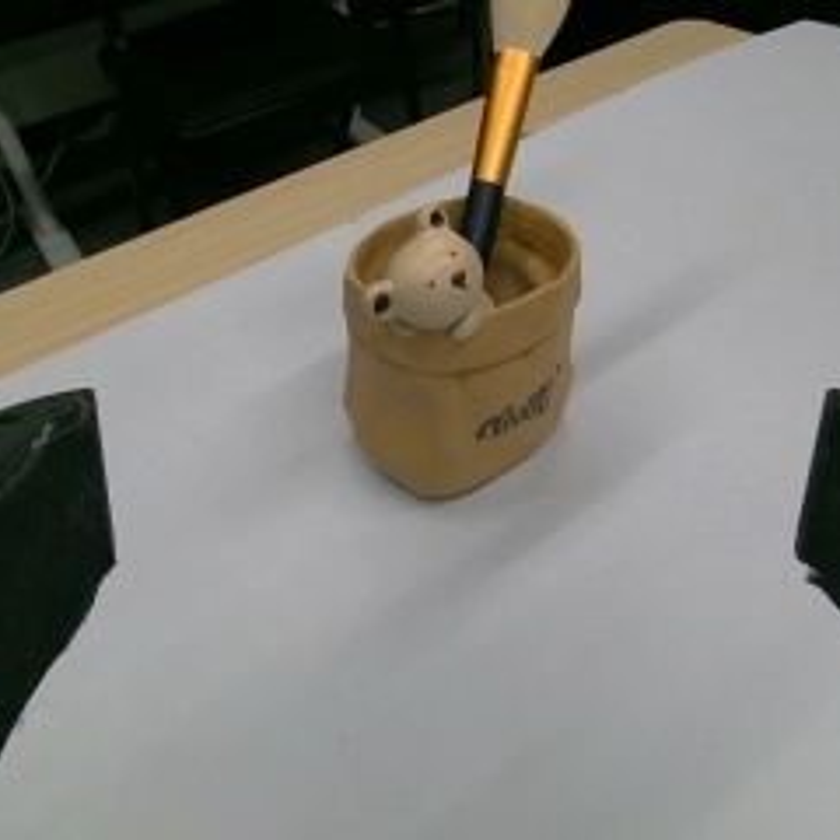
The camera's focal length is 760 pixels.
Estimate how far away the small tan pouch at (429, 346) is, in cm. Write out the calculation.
Physical span ≈ 7.2 cm
Endpoints: (351, 346), (568, 346)
Span in the image = 568 - 351 = 217 px
Distance = focal length * physical span / span in the image = 760 * 7.2 / 217 = 25.2 cm
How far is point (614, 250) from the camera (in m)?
0.369
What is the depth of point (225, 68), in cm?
110.4
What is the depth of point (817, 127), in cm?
43.6
